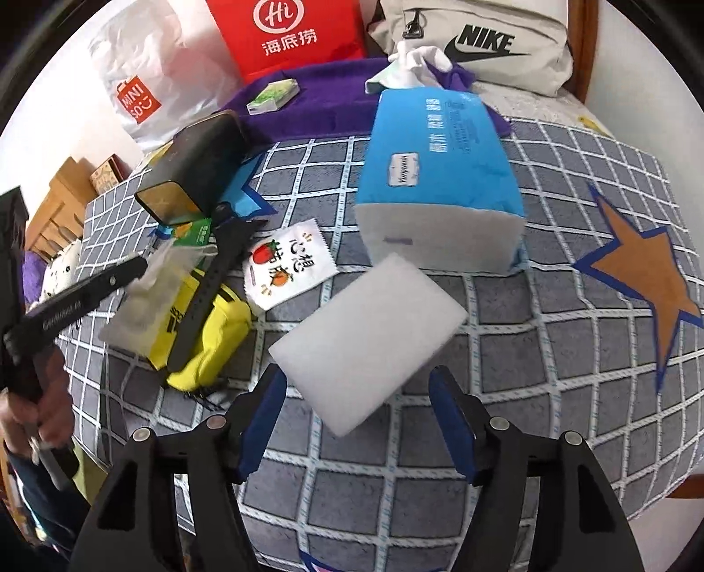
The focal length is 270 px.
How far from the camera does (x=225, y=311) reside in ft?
0.480

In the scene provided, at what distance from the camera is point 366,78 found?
0.314 metres

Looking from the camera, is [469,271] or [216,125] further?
[216,125]

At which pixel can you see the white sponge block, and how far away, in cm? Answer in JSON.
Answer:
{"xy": [368, 341], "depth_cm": 11.5}

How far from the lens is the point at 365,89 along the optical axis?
11.49 inches

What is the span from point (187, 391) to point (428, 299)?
143 millimetres

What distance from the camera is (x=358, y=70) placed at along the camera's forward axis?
0.312 m

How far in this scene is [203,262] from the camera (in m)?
0.193

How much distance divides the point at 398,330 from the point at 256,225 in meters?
0.151

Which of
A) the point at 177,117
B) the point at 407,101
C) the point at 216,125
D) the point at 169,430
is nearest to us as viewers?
the point at 169,430

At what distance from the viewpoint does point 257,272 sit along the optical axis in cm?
17.6

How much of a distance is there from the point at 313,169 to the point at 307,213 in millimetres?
53

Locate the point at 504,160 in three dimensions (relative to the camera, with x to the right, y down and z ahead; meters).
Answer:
(0.083, -0.078, 0.121)

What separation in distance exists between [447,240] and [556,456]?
0.112 meters

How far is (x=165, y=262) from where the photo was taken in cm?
17.7

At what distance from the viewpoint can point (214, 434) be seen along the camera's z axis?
0.215ft

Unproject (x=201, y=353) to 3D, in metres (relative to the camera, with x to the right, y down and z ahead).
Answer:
(-0.089, 0.031, 0.134)

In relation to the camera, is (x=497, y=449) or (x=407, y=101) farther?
(x=407, y=101)
